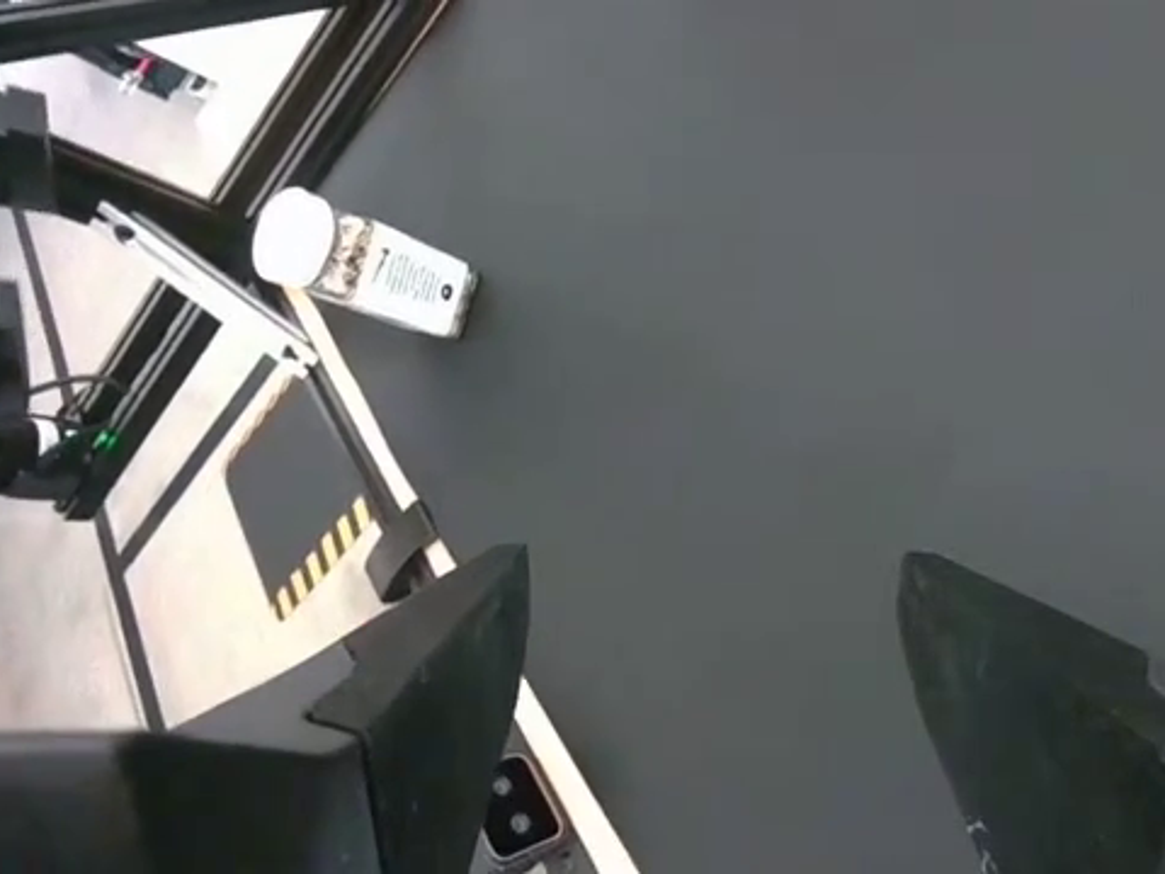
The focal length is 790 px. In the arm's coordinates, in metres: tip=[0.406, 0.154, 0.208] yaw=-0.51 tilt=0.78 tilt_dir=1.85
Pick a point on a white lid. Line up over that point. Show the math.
White lid: pixel (294, 222)
Spot straight below the gripper: (1019, 570)
Offset right in the picture ≈ -0.277 m
Offset up in the picture ≈ 0.160 m
Picture right, in the arm's axes = (cos(yaw), sin(yaw)) = (cos(-0.51), sin(-0.51)) = (0.873, -0.488)
Picture up, in the arm's axes = (-sin(yaw), cos(yaw)) = (0.488, 0.873)
Move = offset right × picture right + offset up × picture up = -0.277 × (0.873, -0.488) + 0.160 × (0.488, 0.873) = (-0.164, 0.275) m
Goal = tip + move = (0.406, 0.154) + (-0.164, 0.275) = (0.242, 0.429) m
Length of the move = √((-0.164)² + 0.275²) = 0.320 m
Lined up already (within 0.02 m)? 0.320 ≥ 0.02, so no
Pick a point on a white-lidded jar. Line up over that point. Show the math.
White-lidded jar: pixel (333, 253)
Spot straight below the gripper: (1019, 570)
Offset right in the picture ≈ -0.266 m
Offset up in the picture ≈ 0.147 m
Picture right, in the arm's axes = (cos(yaw), sin(yaw)) = (cos(-0.51), sin(-0.51)) = (0.873, -0.488)
Picture up, in the arm's axes = (-sin(yaw), cos(yaw)) = (0.488, 0.873)
Move = offset right × picture right + offset up × picture up = -0.266 × (0.873, -0.488) + 0.147 × (0.488, 0.873) = (-0.160, 0.258) m
Goal = tip + move = (0.406, 0.154) + (-0.160, 0.258) = (0.246, 0.412) m
Length of the move = √((-0.160)² + 0.258²) = 0.304 m
Lined up already (within 0.02 m)? 0.304 ≥ 0.02, so no
